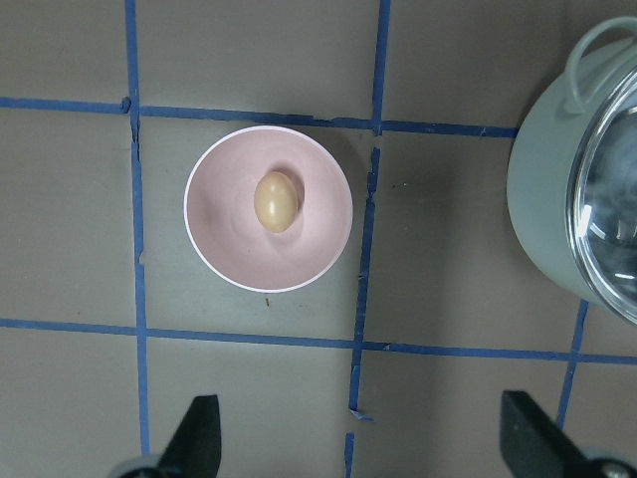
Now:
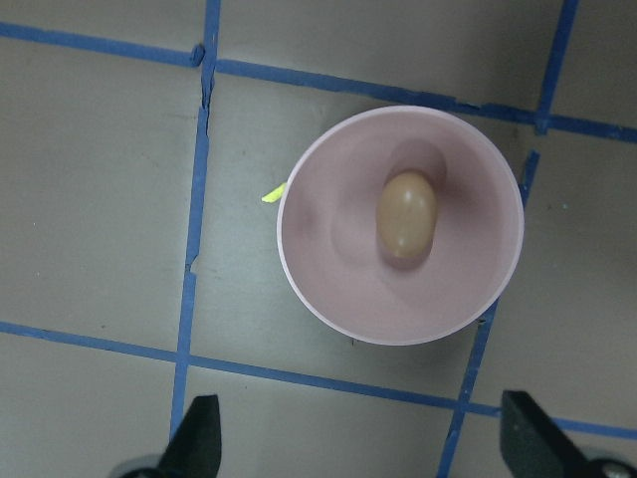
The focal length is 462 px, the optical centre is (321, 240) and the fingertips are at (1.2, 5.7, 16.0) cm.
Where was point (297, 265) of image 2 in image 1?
[204, 244]
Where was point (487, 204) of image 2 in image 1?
[328, 188]
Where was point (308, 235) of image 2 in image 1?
[213, 224]
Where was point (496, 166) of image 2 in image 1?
[327, 160]
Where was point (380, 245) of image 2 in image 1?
[262, 224]
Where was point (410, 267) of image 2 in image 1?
[286, 236]
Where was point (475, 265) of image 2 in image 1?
[330, 230]
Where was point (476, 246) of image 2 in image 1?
[329, 217]
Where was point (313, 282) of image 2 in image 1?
[218, 255]
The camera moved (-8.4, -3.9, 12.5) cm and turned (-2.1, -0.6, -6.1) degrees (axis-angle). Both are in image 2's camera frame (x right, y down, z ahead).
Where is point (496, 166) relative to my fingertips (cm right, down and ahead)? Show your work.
Same point in image 1: (327, 160)
Lens distortion: small
Without the rotation = (327, 160) rotated by (2.1, 0.6, 6.1) degrees = (341, 144)
Disparity in x = 341 − 496 = -155 px
Pixels from centre = 341 − 321 = 20 px
Depth = (focal length × move right − pixels from centre × move ahead) ÷ disparity = (462 × (-8.4) − 20 × 12.5) ÷ (-155) = (-3880.8 − 250) ÷ (-155) = -4130.8 ÷ (-155) = 26.7 cm
Right of the camera = (x − centre x) × depth ÷ focal length = (496 − 321) × 26.7 ÷ 462 = 10.1 cm
Down from the camera = (y − centre y) × depth ÷ focal length = (166 − 240) × 26.7 ÷ 462 = -4.3 cm
Offset = (right, down, depth) − fingertips = (10.1, -4.3, 26.7) − (1.2, 5.7, 16.0) = (8.9, -10.0, 10.7) cm
Would the fingertips close on that exact spot? no
